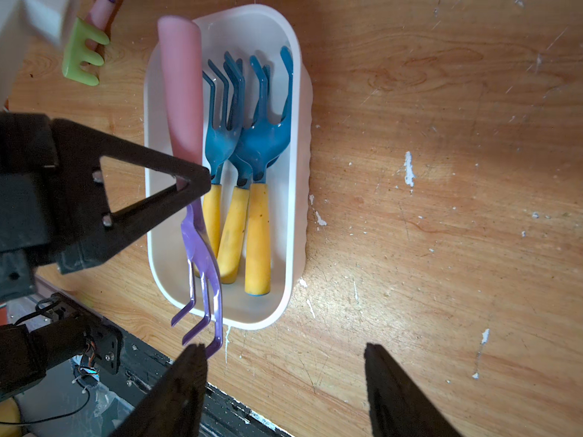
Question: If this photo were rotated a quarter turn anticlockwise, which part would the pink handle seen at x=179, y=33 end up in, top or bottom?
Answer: bottom

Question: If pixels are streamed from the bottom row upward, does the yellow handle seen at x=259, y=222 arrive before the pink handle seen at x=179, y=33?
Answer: yes

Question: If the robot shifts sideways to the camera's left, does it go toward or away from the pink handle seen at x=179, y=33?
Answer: toward

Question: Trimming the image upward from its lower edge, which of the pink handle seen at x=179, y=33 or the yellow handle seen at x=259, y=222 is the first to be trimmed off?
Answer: the yellow handle

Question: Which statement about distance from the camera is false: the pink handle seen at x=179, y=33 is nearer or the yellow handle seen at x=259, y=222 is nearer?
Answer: the yellow handle is nearer

